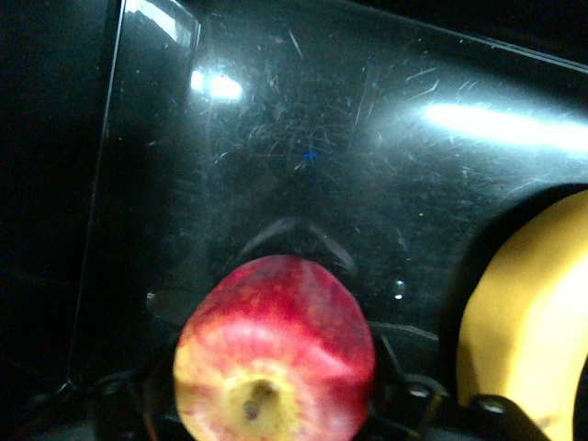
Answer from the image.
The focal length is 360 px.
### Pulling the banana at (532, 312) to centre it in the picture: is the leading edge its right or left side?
left

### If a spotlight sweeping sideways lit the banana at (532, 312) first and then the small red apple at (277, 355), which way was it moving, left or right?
left

